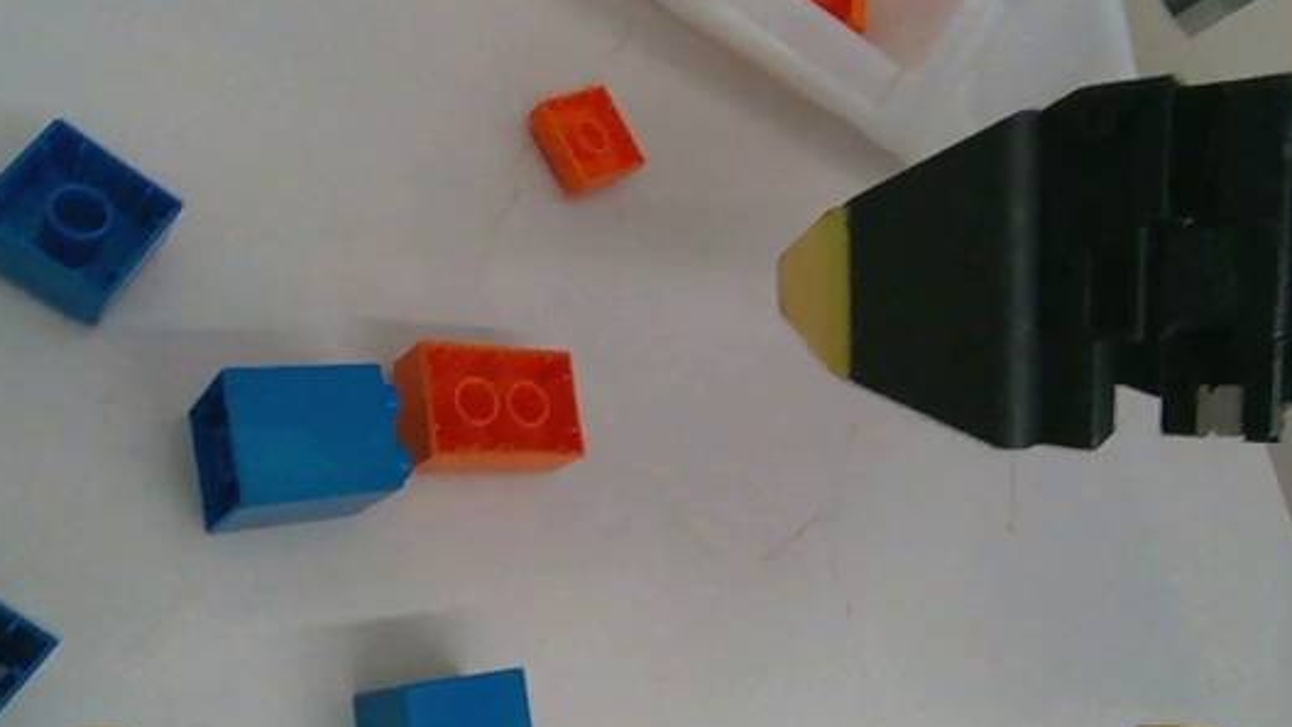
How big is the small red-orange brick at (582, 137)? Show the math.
Real span ≈ 3.5 cm
Edge pixels: (560, 96), (608, 184)
Apparent span = sqrt((608 - 560)^2 + (184 - 96)^2) = 100 px
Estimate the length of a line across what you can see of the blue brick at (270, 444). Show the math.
Real span ≈ 4.8 cm
Edge pixels: (195, 454), (396, 428)
Apparent span = sqrt((396 - 195)^2 + (454 - 428)^2) = 203 px
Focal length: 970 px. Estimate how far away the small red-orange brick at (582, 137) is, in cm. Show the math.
Depth = focal length * real span / apparent span = 970 * 3.5 / 100 = 34.0 cm
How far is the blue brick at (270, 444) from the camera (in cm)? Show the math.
Depth = focal length * real span / apparent span = 970 * 4.8 / 203 = 22.9 cm
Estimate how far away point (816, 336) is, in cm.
19.9
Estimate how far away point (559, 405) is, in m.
0.276
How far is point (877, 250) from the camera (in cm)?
18.4
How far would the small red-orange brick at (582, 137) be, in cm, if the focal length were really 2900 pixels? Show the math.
Depth = focal length * real span / apparent span = 2900 * 3.5 / 100 = 101.5 cm
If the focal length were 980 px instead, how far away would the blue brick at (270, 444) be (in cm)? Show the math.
Depth = focal length * real span / apparent span = 980 * 4.8 / 203 = 23.2 cm
